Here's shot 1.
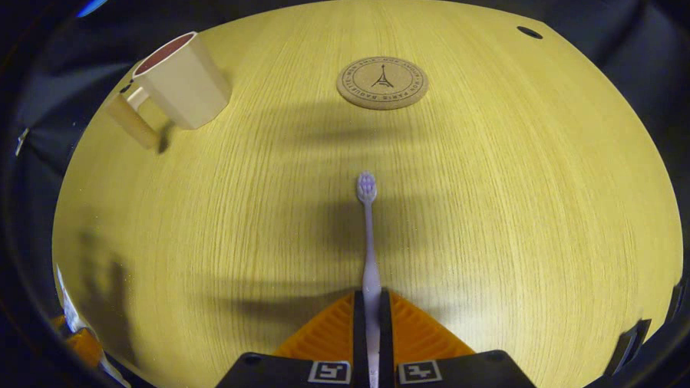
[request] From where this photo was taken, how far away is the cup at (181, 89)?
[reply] 171 mm.
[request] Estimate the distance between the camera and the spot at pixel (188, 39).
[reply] Roughly 162 mm from the viewpoint.
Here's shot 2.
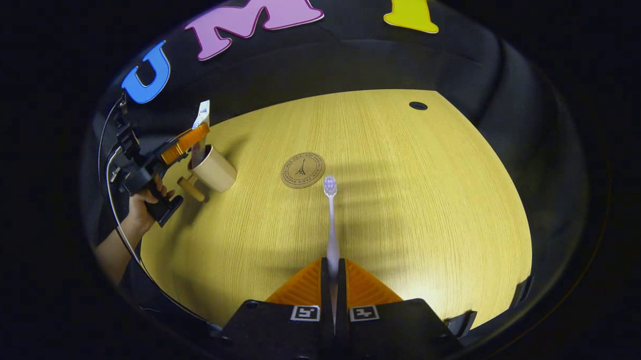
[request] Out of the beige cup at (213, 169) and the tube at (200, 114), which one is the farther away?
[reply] The beige cup.
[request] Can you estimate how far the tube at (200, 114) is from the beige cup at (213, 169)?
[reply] Around 133 mm, point to point.
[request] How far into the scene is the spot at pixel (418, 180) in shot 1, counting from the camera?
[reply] Approximately 169 mm.
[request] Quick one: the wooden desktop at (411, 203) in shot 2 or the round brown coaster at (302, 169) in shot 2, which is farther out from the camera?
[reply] It's the round brown coaster.
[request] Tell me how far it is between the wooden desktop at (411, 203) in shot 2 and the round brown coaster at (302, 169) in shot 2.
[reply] That's roughly 207 mm.
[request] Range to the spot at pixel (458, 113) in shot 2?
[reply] Approximately 352 mm.
